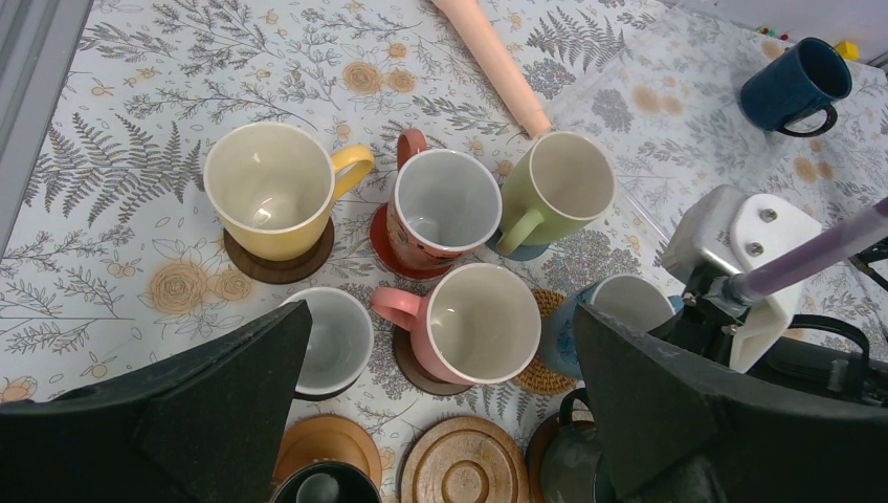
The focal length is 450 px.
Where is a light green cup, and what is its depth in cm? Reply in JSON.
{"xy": [559, 188], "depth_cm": 43.8}
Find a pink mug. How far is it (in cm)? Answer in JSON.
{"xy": [472, 324], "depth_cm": 39.9}
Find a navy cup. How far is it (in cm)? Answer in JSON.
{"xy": [797, 88], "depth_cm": 55.1}
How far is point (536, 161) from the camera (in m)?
0.41
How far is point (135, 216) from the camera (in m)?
0.36
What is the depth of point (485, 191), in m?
0.35
